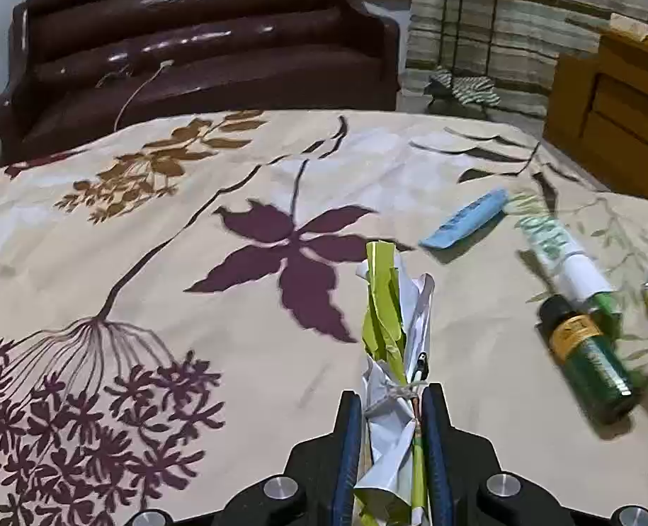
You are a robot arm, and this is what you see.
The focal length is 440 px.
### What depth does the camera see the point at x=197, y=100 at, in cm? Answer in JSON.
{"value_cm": 168.2}

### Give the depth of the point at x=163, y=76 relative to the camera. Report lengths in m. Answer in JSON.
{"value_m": 1.793}

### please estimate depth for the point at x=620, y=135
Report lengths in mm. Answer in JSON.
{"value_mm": 1450}

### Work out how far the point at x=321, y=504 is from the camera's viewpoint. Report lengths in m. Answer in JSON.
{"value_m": 0.073}

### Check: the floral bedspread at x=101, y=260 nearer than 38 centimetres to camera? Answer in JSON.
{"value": true}

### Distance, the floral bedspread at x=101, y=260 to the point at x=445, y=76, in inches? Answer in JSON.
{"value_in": 90.1}

